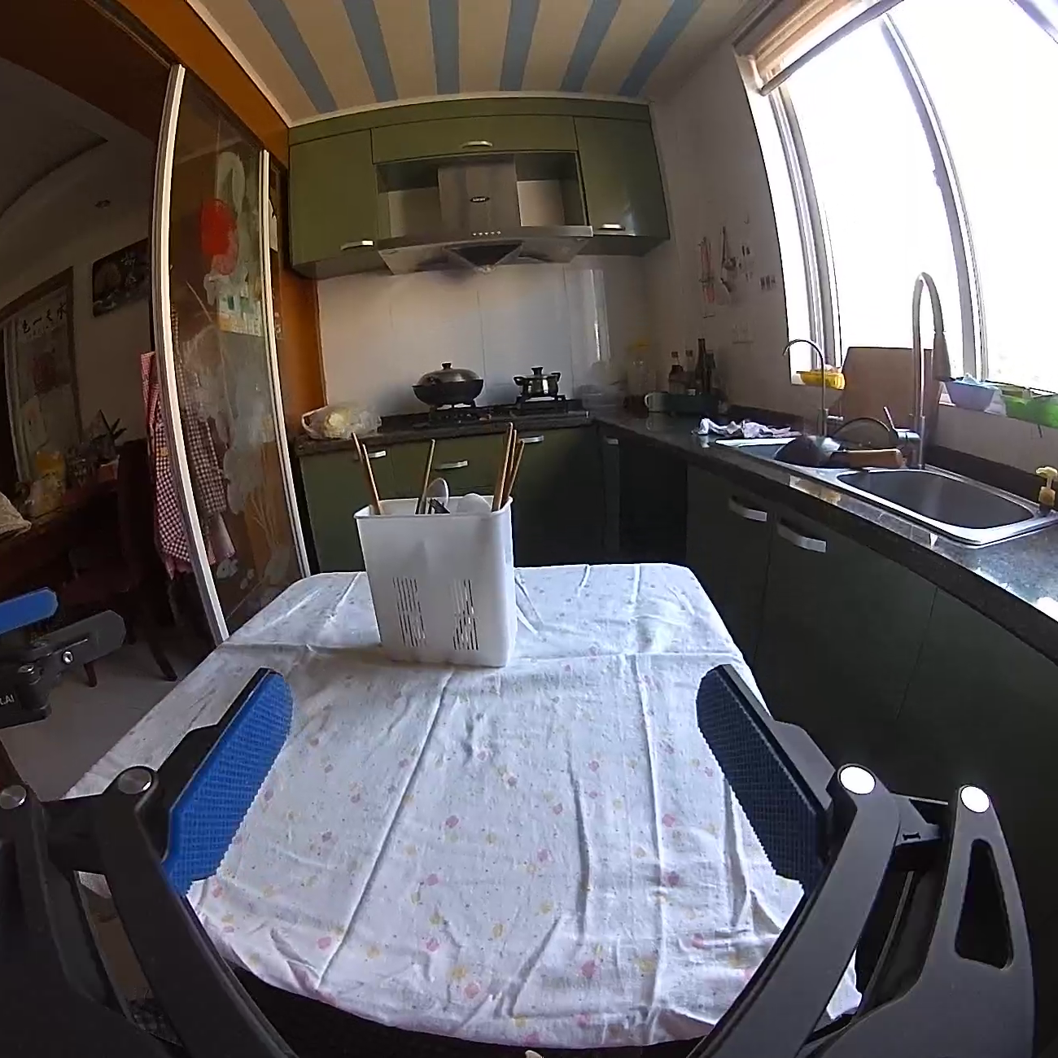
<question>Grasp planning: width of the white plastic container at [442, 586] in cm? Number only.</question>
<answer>14.0</answer>
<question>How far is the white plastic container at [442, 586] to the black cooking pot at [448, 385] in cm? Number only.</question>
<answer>178.9</answer>
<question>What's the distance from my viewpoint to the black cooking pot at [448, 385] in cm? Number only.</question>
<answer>210.0</answer>
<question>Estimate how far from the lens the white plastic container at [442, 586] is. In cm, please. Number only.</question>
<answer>46.0</answer>
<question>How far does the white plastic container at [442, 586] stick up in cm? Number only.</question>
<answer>14.6</answer>
